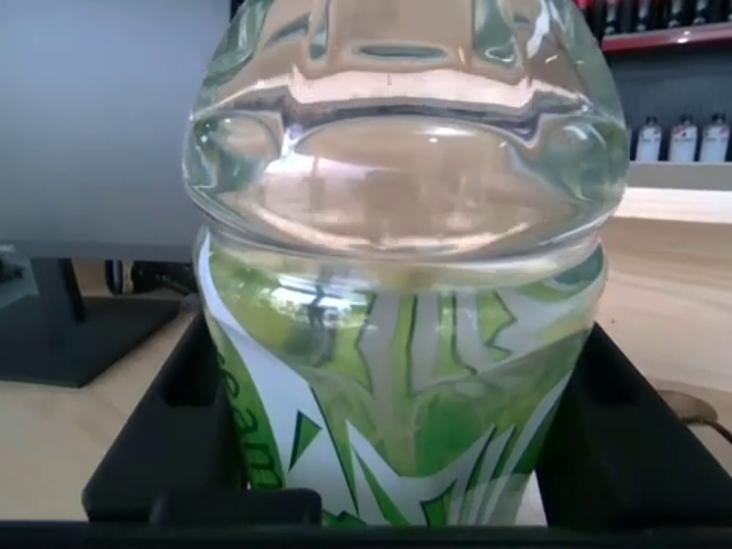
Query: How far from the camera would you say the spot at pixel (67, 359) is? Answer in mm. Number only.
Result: 468
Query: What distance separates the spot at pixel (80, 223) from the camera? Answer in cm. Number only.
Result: 46.3
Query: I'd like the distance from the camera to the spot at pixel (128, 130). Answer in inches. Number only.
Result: 17.6
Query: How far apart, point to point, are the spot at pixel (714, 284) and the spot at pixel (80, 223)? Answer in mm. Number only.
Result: 533
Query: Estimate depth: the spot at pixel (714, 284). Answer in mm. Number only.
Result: 369
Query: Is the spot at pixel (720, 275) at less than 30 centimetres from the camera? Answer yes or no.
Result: No.
